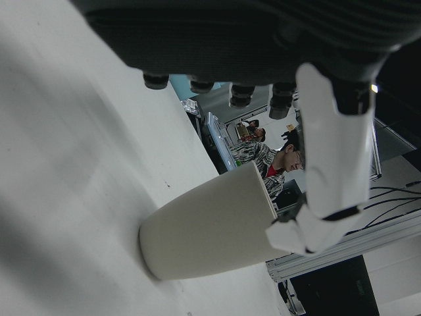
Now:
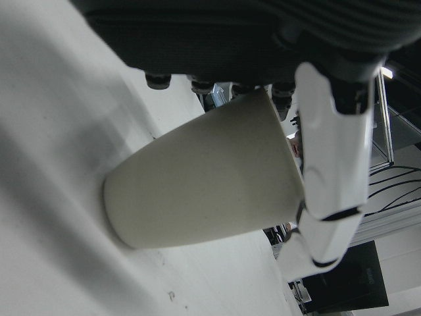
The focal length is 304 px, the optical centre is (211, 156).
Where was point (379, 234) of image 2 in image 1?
[365, 249]
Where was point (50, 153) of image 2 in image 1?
[106, 214]
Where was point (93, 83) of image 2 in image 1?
[124, 147]
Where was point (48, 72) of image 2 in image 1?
[97, 149]
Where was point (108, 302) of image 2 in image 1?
out of view
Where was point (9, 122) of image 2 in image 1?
[82, 197]
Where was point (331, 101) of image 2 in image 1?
on the gripper
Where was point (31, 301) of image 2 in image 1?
out of view
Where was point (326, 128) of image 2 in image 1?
on the gripper
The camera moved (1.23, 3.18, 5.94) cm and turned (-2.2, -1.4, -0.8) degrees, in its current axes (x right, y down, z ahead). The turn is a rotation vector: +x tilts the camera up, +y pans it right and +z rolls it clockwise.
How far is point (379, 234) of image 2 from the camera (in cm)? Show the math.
Match in image 1: (365, 249)
Lens distortion: small
With the camera's turn undone = (365, 249) rotated by (2.2, 1.4, 0.8) degrees = (371, 240)
Shift in x = 371 - 379 = -8 px, too small to triangulate
Depth by eye ~ 76.4 cm
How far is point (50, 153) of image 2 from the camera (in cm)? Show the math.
Match in image 1: (106, 214)
Lens distortion: small
With the camera's turn undone = (106, 214) rotated by (2.2, 1.4, 0.8) degrees = (114, 200)
Shift in x = 114 - 50 = 64 px
Pixels from centre = 114 - 211 = -97 px
Depth = (focal length * move right - pixels from centre * move ahead) / shift = (304 * 1.23 - (-97) * 5.94) / 64 = (373.92 - (-576.18)) / 64 = 950.1 / 64 = 14.8 cm
